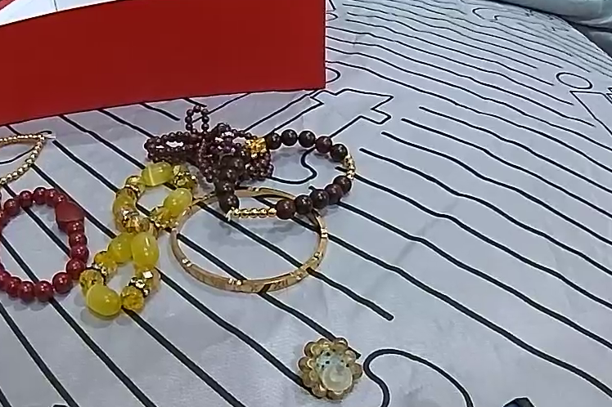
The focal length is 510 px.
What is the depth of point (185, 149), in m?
0.226
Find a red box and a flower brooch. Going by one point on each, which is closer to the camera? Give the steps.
Red box: at (210, 16), depth ≈ 23.9 cm
Flower brooch: at (329, 367), depth ≈ 14.6 cm
Comparison: 14.6 < 23.9
Closer to the camera: flower brooch
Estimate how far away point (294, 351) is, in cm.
15.8
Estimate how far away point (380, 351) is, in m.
0.157
